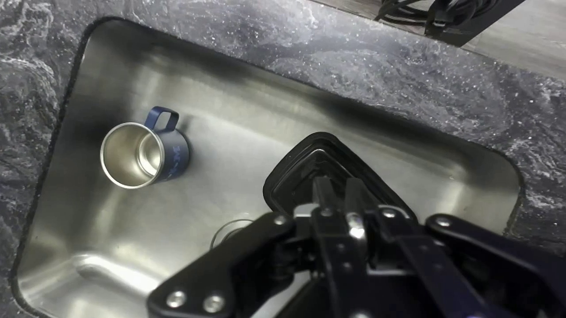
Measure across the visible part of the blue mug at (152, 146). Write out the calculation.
Actual size ≈ 12.5 cm
Opposite edges: (101, 163), (183, 136)
Size in pixels = √((183 − 101)² + (163 − 136)²) = 86 px
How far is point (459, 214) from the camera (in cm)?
47.1
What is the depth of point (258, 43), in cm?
36.7
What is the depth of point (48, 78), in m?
0.420
